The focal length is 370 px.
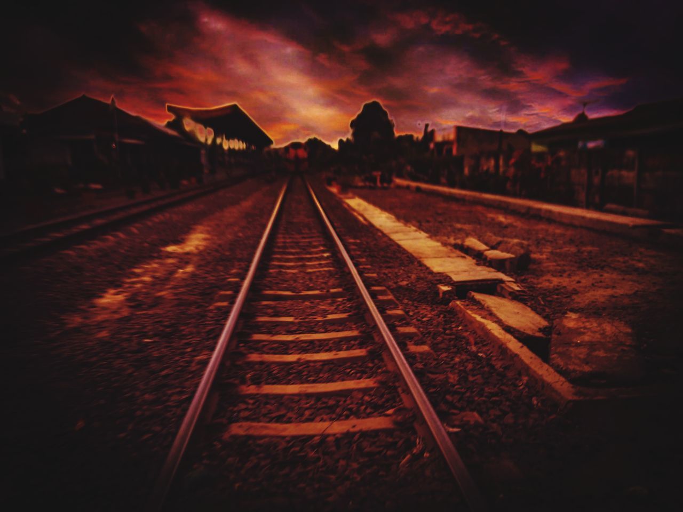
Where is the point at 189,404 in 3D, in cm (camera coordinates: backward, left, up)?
(-232, 95, -93)

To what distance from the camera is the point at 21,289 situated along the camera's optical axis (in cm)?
443

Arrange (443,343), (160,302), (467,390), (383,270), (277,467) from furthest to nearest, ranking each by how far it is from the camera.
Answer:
1. (383,270)
2. (160,302)
3. (443,343)
4. (467,390)
5. (277,467)

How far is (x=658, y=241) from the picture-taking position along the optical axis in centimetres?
689

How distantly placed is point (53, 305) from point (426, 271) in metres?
4.52

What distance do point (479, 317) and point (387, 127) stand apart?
7466cm

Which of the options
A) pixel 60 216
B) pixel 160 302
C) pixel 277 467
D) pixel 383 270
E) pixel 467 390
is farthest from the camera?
pixel 60 216

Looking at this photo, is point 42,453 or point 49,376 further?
point 49,376

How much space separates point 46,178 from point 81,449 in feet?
57.6

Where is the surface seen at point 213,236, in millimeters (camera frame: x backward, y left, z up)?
(-7863, 2715, 425)

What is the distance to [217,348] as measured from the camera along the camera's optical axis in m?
2.78

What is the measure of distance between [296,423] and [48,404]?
1568 millimetres

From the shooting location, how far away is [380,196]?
56.1 feet

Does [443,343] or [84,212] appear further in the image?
[84,212]

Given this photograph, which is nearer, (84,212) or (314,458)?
(314,458)

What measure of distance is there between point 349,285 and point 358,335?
4.48ft

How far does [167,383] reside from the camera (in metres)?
2.55

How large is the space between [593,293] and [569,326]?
1.65m

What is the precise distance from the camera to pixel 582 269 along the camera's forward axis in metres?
5.54

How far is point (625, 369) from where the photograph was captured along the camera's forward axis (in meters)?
2.49

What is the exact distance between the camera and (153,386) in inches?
98.6

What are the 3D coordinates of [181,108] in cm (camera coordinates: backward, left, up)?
(-2802, 1214, 1117)

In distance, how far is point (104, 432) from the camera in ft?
6.81
